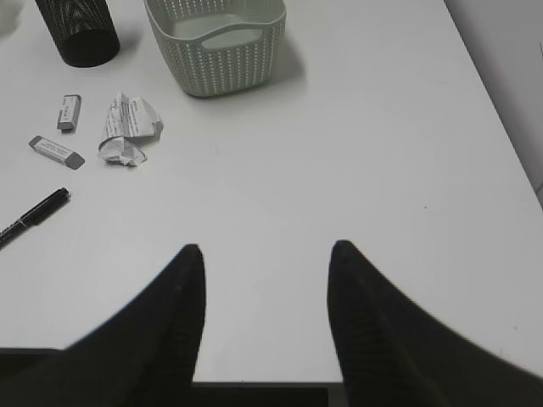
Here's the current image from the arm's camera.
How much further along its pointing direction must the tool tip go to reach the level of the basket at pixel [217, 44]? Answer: ~40.8 cm
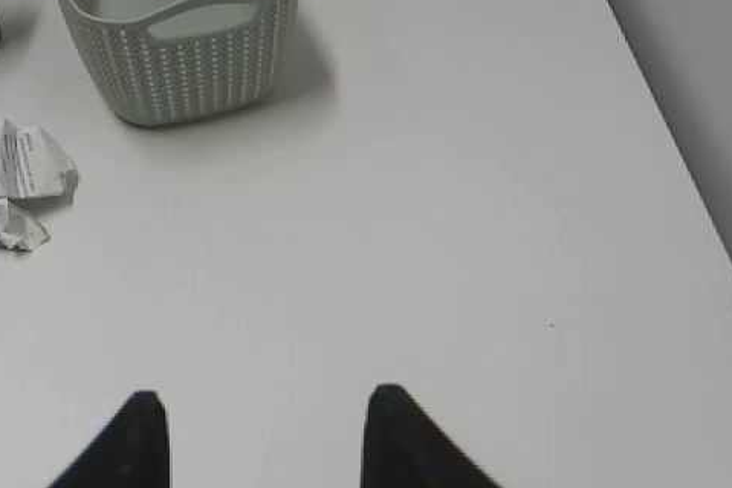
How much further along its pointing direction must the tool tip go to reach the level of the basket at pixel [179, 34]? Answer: ~41.0 cm
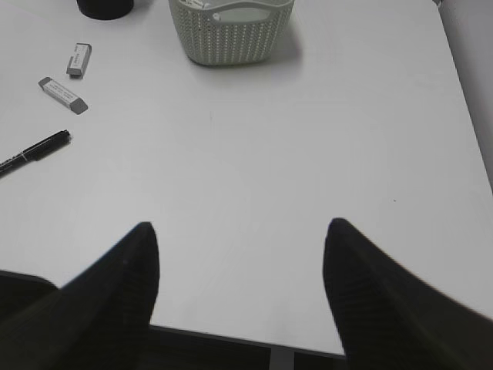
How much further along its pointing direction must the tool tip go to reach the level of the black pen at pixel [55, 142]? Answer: ~27.8 cm
